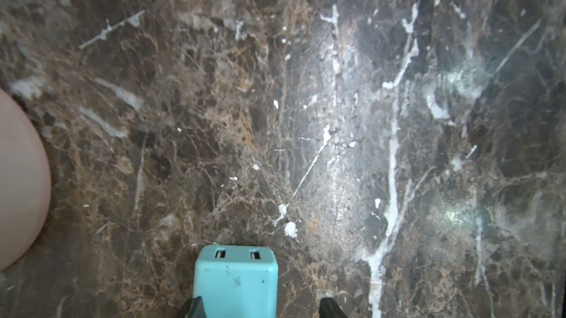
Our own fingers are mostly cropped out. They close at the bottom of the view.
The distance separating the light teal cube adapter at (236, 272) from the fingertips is 18 millimetres.
